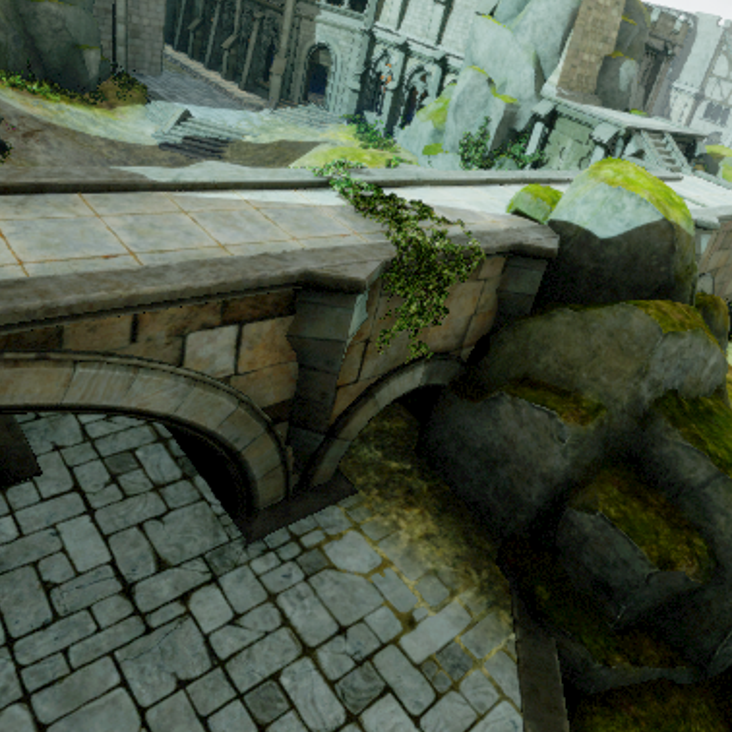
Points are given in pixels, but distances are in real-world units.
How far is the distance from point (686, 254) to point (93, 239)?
11.1m

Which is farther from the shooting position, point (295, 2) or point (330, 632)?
point (295, 2)

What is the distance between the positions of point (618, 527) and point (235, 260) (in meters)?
7.58

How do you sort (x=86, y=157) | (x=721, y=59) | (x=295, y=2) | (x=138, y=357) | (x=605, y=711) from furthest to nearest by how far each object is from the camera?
(x=721, y=59) > (x=295, y=2) > (x=86, y=157) > (x=605, y=711) > (x=138, y=357)

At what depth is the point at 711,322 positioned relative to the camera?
1327 centimetres

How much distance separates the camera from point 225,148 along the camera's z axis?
102 ft

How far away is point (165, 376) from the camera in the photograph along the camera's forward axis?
28.8ft

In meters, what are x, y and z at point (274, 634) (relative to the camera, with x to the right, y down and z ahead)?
(-1.27, 3.90, 10.26)

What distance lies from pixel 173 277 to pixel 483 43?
81.5ft

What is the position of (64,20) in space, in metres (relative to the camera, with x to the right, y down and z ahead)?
(-14.33, -16.77, 30.13)

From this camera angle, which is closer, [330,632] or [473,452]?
[330,632]

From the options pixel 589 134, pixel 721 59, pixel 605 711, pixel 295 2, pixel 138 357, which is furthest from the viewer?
pixel 721 59

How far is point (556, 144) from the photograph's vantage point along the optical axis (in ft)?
88.2

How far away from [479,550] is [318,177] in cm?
810

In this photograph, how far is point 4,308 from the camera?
276 inches

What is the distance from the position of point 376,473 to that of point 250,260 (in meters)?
6.02

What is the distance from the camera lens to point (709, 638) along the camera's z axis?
34.9 ft

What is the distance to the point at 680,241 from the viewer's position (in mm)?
12025

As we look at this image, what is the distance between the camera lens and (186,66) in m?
41.7

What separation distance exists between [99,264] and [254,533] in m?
5.38

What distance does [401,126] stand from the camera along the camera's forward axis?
35.3 metres

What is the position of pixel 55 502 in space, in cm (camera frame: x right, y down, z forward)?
(-500, 212, 1156)

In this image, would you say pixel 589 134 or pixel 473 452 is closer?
pixel 473 452
